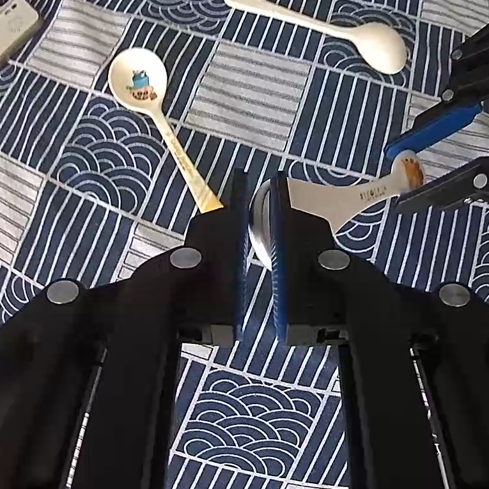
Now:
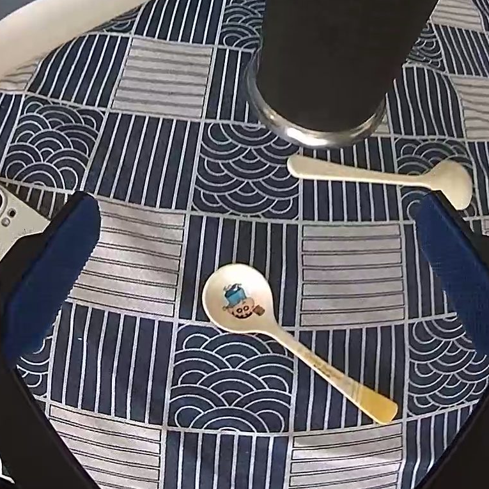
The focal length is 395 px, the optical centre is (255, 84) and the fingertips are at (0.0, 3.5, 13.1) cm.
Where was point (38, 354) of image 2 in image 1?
out of view
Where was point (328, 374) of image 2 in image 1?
[186, 171]
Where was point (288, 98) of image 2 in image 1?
out of view
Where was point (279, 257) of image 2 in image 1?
[188, 61]
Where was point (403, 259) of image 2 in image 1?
[303, 96]
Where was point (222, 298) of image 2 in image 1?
[128, 79]
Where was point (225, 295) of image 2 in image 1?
[132, 78]
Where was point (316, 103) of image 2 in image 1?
out of view
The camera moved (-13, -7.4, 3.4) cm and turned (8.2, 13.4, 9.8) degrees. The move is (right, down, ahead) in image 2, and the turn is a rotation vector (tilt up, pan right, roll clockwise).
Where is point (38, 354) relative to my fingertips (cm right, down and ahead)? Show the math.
Match in image 1: out of view, so can't triangulate
Depth ≈ 17.6 cm
Right of the camera ≈ -13.6 cm
Down from the camera ≈ 17.0 cm
Offset = (right, down, depth) - fingertips = (-13.6, 17.0, 17.6) - (0.0, 3.5, 13.1) = (-13.6, 13.5, 4.5) cm
Between the fingers? no
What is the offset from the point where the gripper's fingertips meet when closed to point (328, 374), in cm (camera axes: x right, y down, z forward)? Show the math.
Match in image 1: (186, 171)
Lens distortion: too large to triangulate
Depth ≈ 18.5 cm
Right of the camera ≈ 4.3 cm
Down from the camera ≈ 17.2 cm
Offset = (right, down, depth) - fingertips = (4.3, 17.2, 18.5) - (0.0, 3.5, 13.1) = (4.3, 13.7, 5.4) cm
Between the fingers? no
